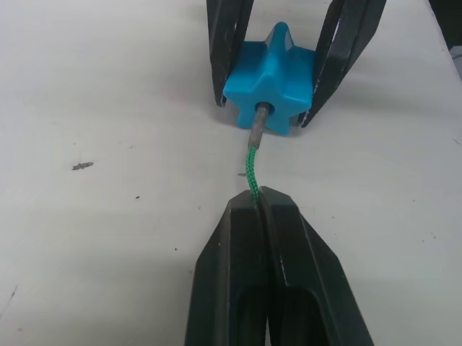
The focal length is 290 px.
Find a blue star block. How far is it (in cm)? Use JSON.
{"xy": [271, 73], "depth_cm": 9.1}
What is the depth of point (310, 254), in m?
0.06
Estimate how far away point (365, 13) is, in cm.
9.0
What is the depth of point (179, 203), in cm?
9.6
